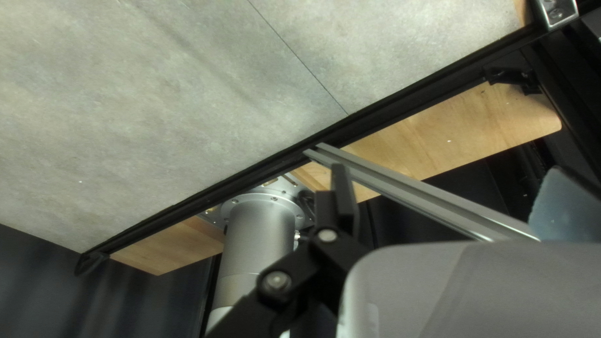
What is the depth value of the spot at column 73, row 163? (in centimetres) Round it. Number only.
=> 44
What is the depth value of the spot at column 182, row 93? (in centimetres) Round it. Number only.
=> 34
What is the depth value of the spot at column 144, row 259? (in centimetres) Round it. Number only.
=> 66
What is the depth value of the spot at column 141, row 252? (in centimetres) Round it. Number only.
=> 64
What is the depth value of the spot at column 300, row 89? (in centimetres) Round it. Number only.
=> 33
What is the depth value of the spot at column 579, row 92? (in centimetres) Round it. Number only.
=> 23
